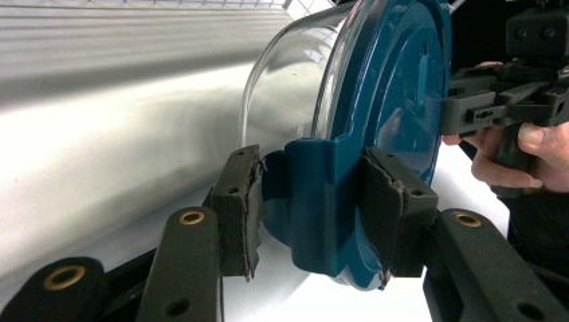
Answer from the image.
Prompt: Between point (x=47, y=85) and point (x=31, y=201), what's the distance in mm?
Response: 70 mm

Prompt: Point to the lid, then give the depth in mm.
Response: (x=403, y=81), 133 mm

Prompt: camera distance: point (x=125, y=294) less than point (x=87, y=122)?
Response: yep

